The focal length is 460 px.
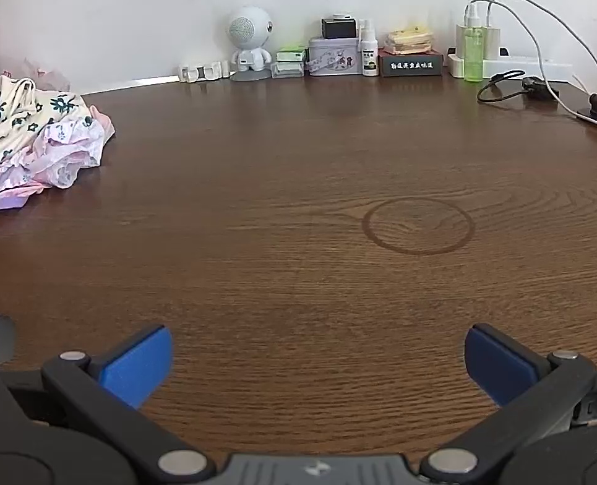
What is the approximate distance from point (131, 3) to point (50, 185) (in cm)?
54.5

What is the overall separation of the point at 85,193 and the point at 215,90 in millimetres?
382

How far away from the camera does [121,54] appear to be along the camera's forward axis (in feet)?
2.744

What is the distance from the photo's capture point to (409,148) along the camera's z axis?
43.5 centimetres

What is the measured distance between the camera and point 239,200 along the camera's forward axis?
369mm

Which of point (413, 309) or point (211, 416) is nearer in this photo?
point (211, 416)

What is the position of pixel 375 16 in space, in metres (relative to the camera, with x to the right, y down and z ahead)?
(0.136, -0.407, 0.757)

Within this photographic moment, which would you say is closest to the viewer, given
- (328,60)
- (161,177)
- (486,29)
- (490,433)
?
(490,433)

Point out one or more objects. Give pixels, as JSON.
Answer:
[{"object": "power strip", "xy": [525, 67]}, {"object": "faint ring stain", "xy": [419, 226]}]

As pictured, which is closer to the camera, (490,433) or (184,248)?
(490,433)

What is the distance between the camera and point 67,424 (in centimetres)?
7.6

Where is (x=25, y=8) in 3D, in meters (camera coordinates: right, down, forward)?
(-0.605, -0.498, 0.788)

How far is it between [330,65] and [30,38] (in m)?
0.670

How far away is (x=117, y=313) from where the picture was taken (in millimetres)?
257

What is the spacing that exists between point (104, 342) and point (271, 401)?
102 millimetres

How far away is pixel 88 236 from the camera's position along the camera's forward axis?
0.342m

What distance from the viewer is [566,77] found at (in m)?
0.663

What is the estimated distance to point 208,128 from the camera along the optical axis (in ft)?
1.807
